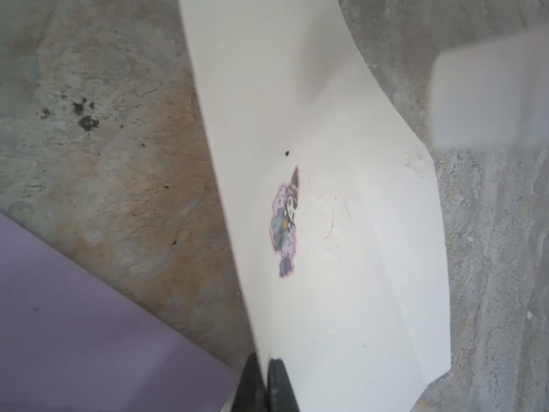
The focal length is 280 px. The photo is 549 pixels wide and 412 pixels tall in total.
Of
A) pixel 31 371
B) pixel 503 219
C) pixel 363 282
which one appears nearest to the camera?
pixel 31 371

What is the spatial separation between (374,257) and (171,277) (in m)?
0.11

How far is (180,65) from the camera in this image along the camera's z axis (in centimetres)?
11.8

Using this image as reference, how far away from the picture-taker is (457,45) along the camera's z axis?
0.21 metres

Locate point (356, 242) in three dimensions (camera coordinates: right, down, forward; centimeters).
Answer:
(4.3, 1.9, 15.2)

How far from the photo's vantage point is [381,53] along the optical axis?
0.567 feet

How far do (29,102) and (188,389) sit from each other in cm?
11.6

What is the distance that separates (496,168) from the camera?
21.5 centimetres

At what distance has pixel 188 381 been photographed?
0.11 meters

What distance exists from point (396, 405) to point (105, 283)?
159 millimetres

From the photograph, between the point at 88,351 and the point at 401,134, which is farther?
the point at 401,134

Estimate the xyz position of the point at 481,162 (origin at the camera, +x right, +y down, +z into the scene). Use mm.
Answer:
(145, -28, 207)

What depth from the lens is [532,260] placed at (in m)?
0.22

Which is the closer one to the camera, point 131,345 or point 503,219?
point 131,345

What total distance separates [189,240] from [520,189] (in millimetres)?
250

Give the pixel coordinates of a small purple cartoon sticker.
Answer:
(284, 225)

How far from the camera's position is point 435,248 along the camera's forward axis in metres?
0.18

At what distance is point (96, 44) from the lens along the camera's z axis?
4.12 inches
